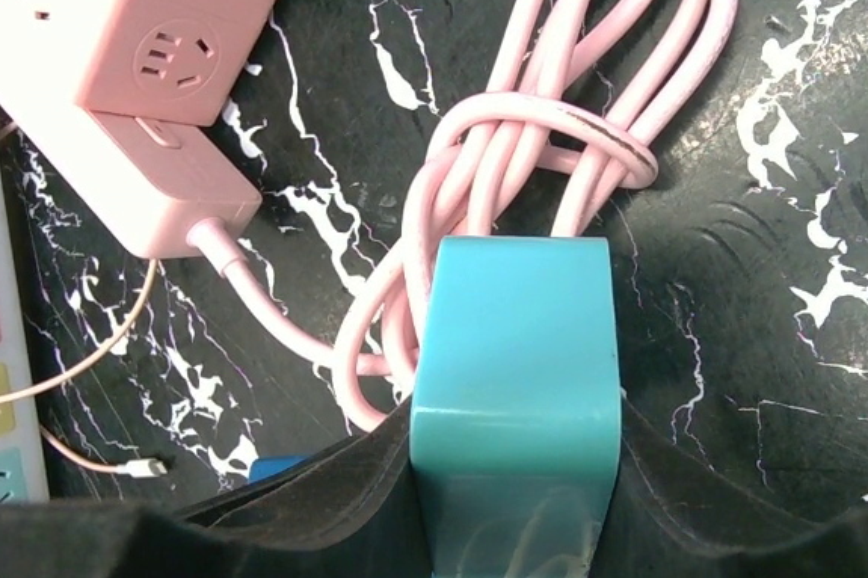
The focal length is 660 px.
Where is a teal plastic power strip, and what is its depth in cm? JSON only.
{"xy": [515, 399], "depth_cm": 10.2}
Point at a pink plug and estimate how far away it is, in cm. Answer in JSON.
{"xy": [142, 17], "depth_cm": 20.2}
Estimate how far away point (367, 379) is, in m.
0.255
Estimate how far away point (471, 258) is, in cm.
12.3
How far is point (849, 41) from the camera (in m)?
0.183
